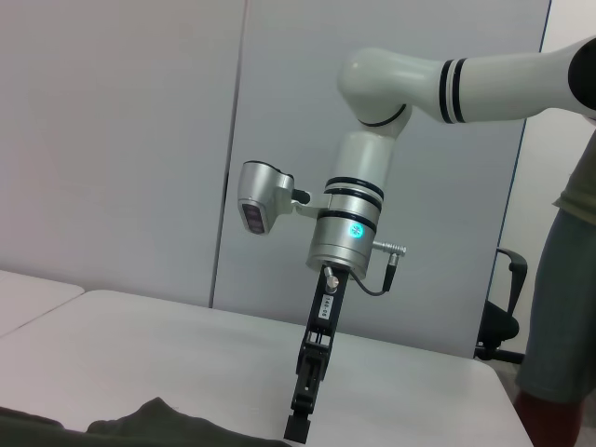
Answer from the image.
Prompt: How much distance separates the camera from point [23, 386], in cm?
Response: Roughly 55.7 centimetres from the viewpoint.

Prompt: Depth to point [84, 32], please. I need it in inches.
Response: Somewhere near 32.0 inches.

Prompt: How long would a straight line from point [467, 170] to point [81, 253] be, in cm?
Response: About 58.5 centimetres.

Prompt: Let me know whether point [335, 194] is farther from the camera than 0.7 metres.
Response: No

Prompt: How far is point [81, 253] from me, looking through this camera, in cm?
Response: About 87.8 centimetres.

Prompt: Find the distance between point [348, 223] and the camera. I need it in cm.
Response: Maybe 51.9 centimetres.

